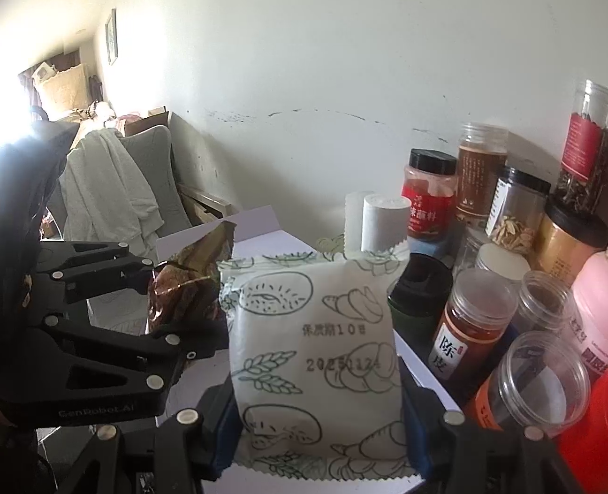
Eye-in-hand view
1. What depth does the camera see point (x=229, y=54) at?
Roughly 56.8 cm
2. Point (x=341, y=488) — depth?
Roughly 17.5 cm
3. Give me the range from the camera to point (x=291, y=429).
Roughly 8.0 cm
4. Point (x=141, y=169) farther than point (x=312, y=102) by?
Roughly 32.9 cm
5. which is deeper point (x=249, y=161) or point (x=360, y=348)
Point (x=249, y=161)
